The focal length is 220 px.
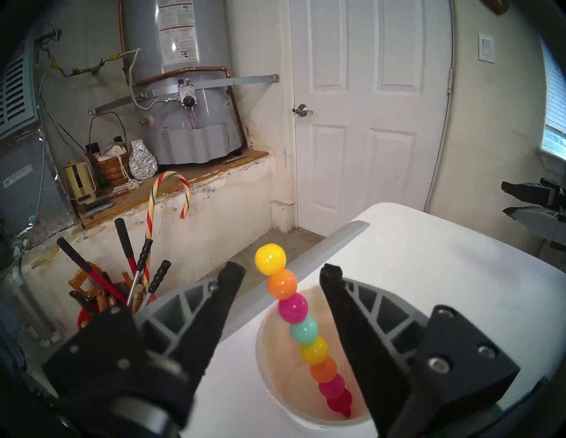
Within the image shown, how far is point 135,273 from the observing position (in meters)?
0.716

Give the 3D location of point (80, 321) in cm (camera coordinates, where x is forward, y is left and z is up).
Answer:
(63.5, 74.2, -38.3)

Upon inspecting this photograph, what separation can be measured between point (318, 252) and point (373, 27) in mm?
1099

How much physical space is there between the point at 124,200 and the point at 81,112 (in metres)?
0.797

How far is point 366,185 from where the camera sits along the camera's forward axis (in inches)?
46.95

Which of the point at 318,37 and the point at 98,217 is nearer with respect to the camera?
the point at 98,217

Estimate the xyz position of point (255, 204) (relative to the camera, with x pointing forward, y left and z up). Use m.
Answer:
(1.500, 0.178, 0.094)

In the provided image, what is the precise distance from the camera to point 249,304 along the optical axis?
22.7cm

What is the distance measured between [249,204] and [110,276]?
2.857 feet

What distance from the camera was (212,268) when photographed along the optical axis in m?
1.352

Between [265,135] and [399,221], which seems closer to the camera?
[399,221]

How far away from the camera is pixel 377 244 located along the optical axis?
1.038ft

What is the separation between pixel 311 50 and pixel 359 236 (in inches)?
44.98

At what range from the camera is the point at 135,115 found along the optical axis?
117.1cm

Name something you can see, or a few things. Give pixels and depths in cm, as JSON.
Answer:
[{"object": "white paper cup", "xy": [266, 352], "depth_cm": 11.7}, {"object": "marker", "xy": [293, 307], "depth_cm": 10.7}]

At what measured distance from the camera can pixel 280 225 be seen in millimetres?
1688

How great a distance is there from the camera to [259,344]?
11.1 cm

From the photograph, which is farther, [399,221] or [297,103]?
[297,103]
